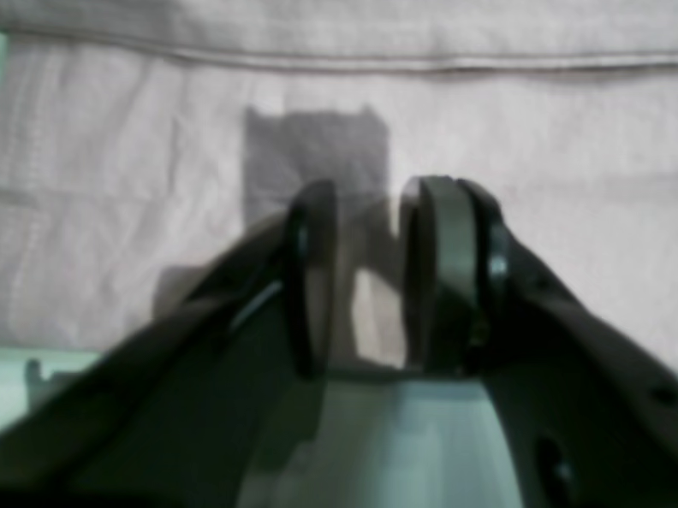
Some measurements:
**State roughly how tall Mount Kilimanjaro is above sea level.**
About 5,895 metres

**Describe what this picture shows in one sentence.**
Two dark gripper fingers point toward a wrinkled, pinkish-grey piece of cloth lying on a pale greenish surface, with shadows falling across it.

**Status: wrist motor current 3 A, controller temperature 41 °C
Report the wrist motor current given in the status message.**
3 A

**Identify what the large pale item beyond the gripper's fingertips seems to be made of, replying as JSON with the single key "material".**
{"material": "fabric"}

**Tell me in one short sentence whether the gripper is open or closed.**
The gripper is open, with a gap between its fingers.

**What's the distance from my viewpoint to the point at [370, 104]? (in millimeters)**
130 mm

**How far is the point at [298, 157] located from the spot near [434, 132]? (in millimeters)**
39 mm

